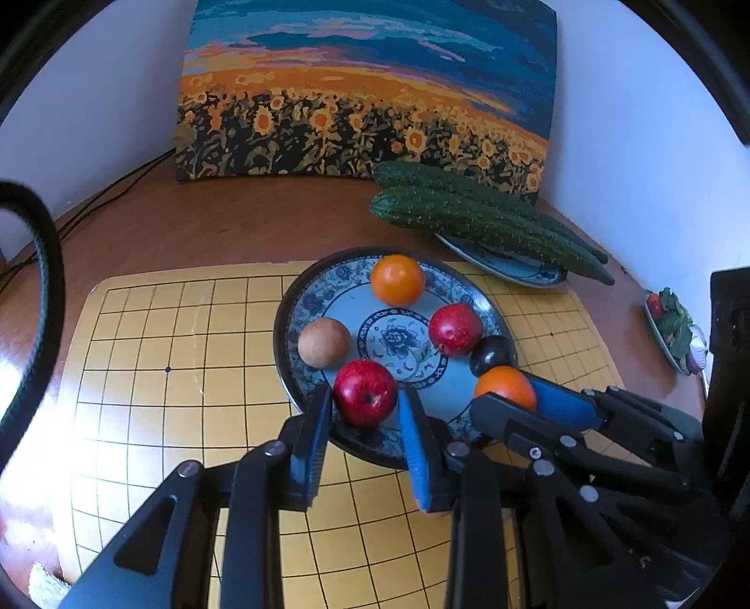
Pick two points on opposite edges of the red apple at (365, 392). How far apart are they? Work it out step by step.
Physical size: about 3.0 cm
Edges: (350, 362), (380, 422)
Apparent size = sqrt((380 - 350)^2 + (422 - 362)^2) = 67 px
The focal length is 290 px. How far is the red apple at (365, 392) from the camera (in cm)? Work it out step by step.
Depth = focal length * physical size / apparent size = 290 * 3.0 / 67 = 13.0 cm
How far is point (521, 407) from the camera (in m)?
0.102
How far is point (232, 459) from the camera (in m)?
0.117
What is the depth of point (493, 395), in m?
0.112
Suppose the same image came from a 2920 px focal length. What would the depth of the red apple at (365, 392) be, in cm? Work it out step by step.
Depth = focal length * physical size / apparent size = 2920 * 3.0 / 67 = 130.7 cm
